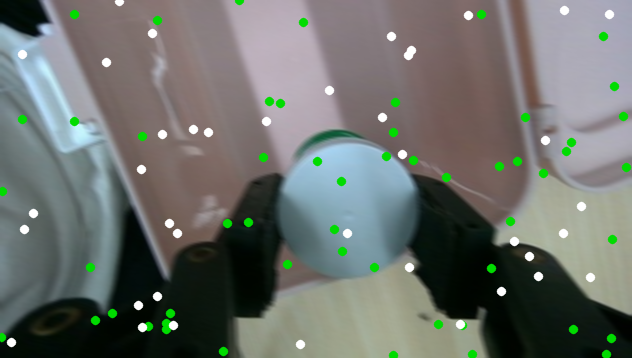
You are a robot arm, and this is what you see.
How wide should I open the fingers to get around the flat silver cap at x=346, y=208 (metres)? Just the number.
0.039
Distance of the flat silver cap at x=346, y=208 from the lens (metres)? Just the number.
0.089
